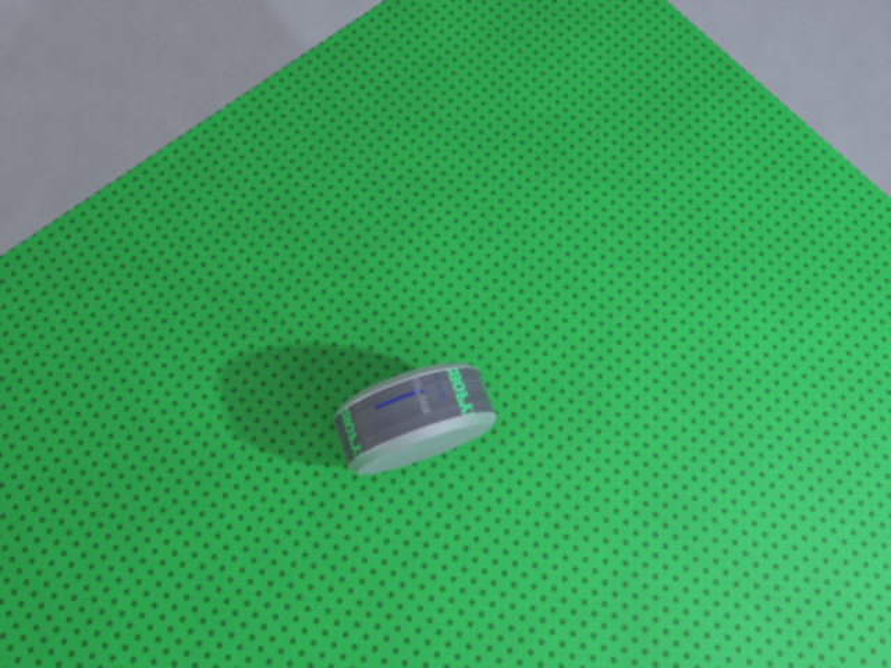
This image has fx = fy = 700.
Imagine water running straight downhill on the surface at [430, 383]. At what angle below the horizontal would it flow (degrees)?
17

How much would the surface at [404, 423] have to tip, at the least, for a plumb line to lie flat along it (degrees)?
81

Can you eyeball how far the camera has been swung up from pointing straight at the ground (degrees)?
17

